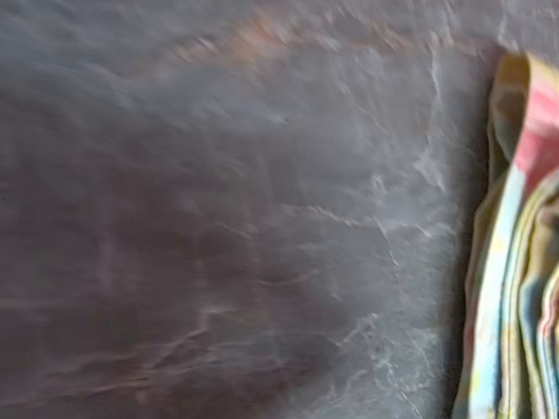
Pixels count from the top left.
Can you tell how far the spot at x=287, y=335 is from the camera? Round it. Answer: Depth: 12 cm.
Camera distance of the spot at x=447, y=52? Round it. Answer: About 14 cm from the camera.
Would the spot at x=274, y=22 be more than 7 cm from the camera in this shot? Answer: Yep.
What depth does the camera see the spot at x=356, y=137 at? Round it. Answer: It's about 13 cm away.
What's the camera depth reading for the spot at x=528, y=418? Round it. Answer: The depth is 11 cm.
What depth would a depth sensor at the camera report for the spot at x=551, y=337? Round it. Answer: Around 12 cm.
Tell me the distance between the camera and the spot at x=148, y=84. Round it. Answer: 11 cm, roughly.
